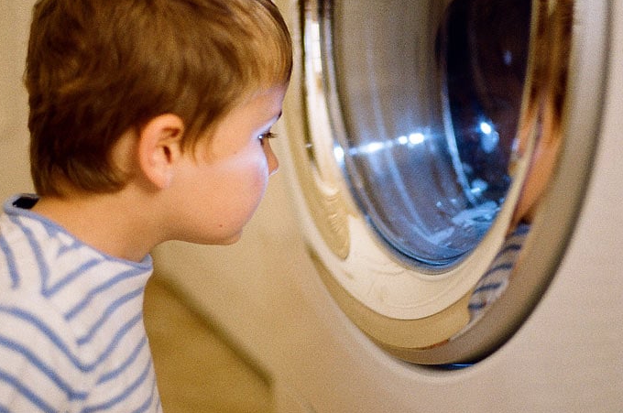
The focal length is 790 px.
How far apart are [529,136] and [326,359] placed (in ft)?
1.31

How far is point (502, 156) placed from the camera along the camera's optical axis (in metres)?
0.76

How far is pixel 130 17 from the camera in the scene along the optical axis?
0.59 metres

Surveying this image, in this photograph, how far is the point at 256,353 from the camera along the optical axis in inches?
58.1

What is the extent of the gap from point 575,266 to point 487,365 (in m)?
0.12

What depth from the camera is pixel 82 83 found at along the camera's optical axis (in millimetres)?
603

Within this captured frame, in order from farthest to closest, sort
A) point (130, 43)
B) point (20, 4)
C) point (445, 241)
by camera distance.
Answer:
1. point (20, 4)
2. point (445, 241)
3. point (130, 43)

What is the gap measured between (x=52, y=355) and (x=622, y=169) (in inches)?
15.5

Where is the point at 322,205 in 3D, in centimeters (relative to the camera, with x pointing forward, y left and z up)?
(79, -1, 0)

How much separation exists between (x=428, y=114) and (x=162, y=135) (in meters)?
0.32

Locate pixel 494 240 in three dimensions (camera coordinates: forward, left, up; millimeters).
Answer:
(549, -129, -24)

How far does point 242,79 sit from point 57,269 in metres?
0.20

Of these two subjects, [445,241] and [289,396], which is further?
[289,396]

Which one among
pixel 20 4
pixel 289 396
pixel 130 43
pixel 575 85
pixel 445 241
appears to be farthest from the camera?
pixel 20 4

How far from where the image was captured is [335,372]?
0.81 metres

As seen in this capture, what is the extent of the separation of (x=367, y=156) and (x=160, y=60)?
285mm

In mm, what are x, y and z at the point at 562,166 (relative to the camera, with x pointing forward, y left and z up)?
(489, -159, 25)

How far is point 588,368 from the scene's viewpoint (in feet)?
1.65

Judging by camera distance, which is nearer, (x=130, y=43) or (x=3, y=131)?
(x=130, y=43)

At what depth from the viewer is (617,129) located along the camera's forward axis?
18.3 inches

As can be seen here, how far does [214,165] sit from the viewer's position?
64 cm

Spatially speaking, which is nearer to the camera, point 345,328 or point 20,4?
point 345,328

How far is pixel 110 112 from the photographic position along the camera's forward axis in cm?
60
